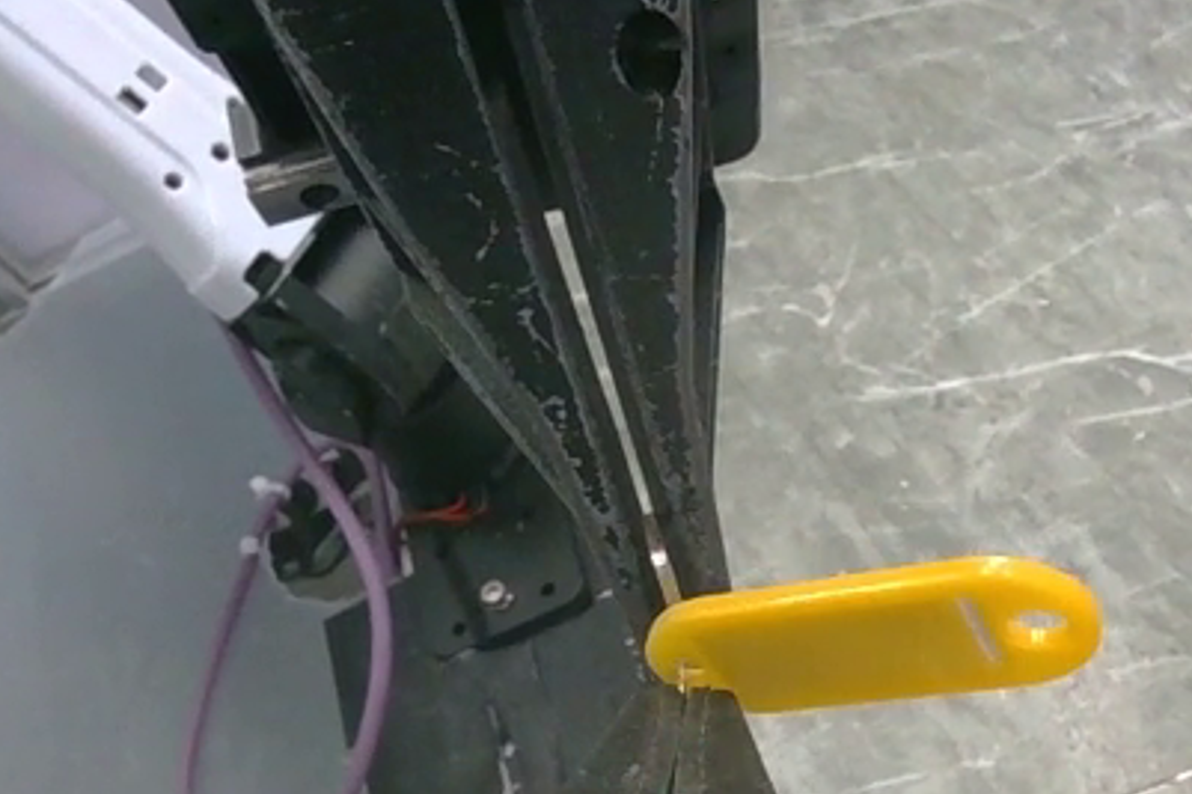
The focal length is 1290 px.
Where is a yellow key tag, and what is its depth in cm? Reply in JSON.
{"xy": [949, 628], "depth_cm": 13.4}
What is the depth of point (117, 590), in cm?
60.1
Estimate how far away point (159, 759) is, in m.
0.543
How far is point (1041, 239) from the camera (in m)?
0.545
